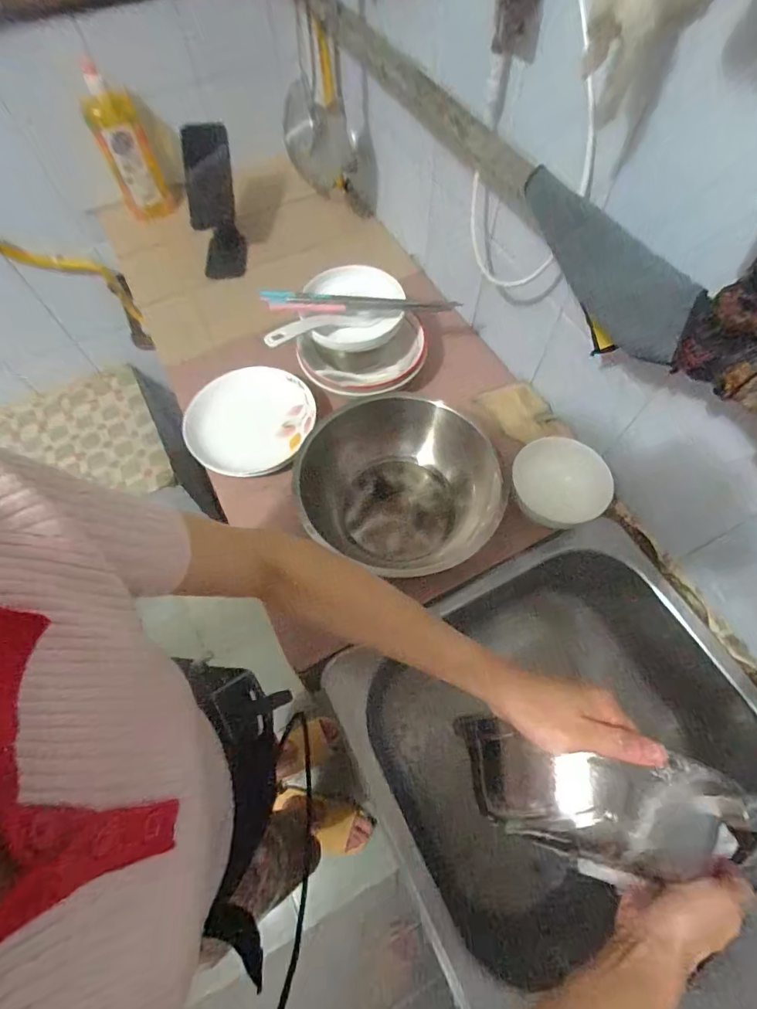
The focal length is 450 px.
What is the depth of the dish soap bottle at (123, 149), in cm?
78.0
